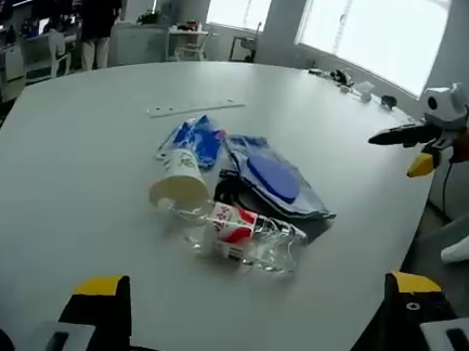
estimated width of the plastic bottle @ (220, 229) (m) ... 0.06
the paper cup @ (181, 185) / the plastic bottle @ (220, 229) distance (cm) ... 7
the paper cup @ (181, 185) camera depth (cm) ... 26
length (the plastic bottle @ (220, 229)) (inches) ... 6
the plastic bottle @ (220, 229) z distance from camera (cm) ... 23
